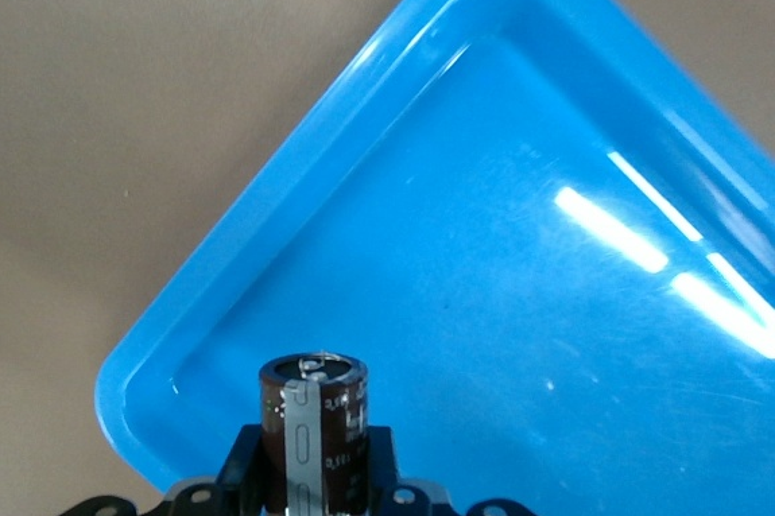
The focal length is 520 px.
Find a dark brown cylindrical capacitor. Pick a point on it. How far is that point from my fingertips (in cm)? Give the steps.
Where the fingertips would meet: at (315, 473), depth ≈ 16.4 cm
Dark brown cylindrical capacitor: at (312, 392), depth ≈ 13.1 cm
Ahead = object depth − fingertip depth = 13.1 − 16.4 = -3.3 cm
Right of the fingertips ≈ 0.1 cm
Down from the fingertips ≈ -3.3 cm
Distance = √(ahead² + right² + down²) = √((-3.3)² + 0.1² + (-3.3)²) = 4.7 cm
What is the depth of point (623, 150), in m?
0.197
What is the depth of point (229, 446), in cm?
25.2
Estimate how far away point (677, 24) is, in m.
0.188
